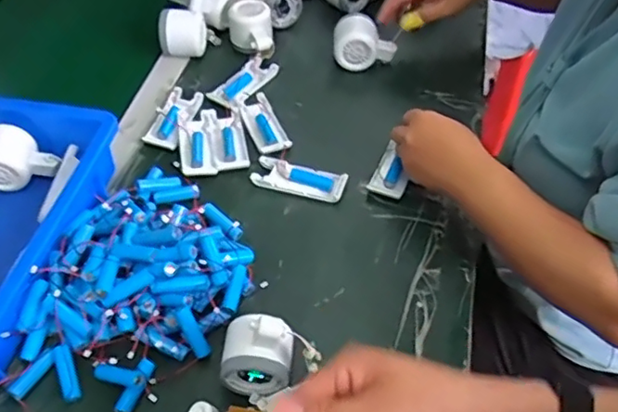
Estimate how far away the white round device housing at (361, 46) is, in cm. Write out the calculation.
Edge pixels: (332, 46), (397, 46)
Physical size: about 8.5 cm
Apparent size = 397 - 332 = 65 px
Focal length: about 590 px
Distance from the camera = focal length * physical size / apparent size = 590 * 8.5 / 65 = 77.2 cm
